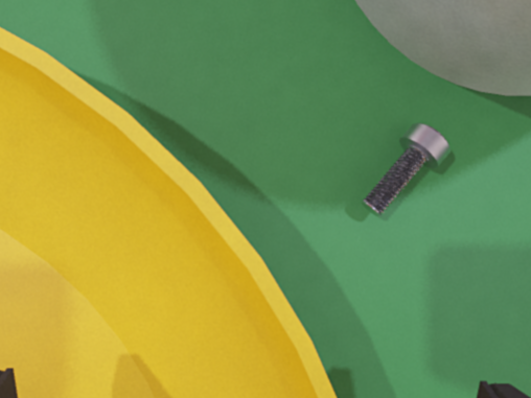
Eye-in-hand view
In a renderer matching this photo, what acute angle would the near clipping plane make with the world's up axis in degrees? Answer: 85
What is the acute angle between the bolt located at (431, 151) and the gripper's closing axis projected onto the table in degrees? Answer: 51
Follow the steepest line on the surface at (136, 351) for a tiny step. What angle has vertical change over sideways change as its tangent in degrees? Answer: 28
